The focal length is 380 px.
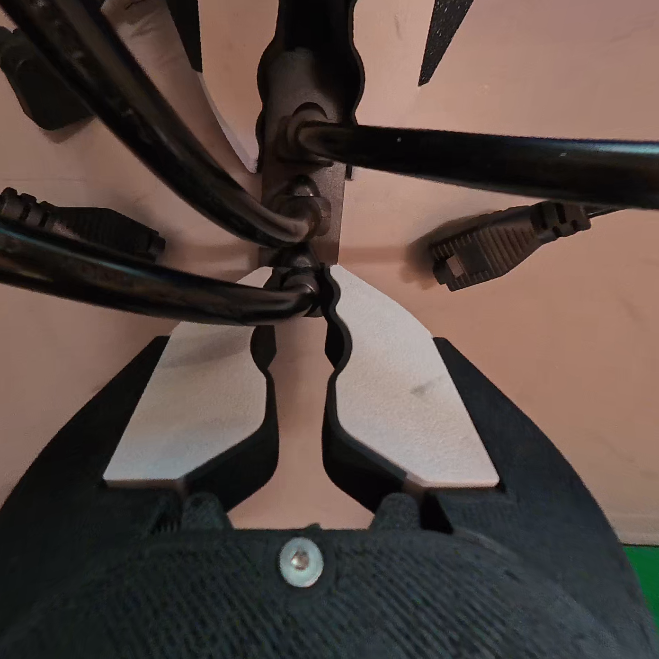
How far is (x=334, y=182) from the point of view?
0.161 m

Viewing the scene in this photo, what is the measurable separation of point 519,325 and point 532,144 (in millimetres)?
192

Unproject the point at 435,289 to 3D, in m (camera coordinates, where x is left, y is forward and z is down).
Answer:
(-0.059, 0.218, -0.023)

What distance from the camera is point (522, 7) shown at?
0.581ft

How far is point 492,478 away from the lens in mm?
69

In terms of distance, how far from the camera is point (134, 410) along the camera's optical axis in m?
0.074

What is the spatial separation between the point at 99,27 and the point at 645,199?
0.073m

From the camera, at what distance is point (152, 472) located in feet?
0.212

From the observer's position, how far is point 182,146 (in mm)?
54

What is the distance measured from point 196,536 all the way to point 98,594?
12mm

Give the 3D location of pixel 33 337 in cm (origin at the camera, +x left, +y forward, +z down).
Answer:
(16.7, 20.3, 0.4)

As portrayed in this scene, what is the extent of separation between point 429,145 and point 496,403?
0.053m

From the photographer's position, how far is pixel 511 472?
0.070 metres

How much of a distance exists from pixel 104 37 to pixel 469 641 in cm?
8.4

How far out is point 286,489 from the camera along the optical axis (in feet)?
0.814

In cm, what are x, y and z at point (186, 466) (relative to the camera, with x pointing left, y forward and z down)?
(2.5, 6.6, 2.3)

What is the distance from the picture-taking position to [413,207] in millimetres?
202

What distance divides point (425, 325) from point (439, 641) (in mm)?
185
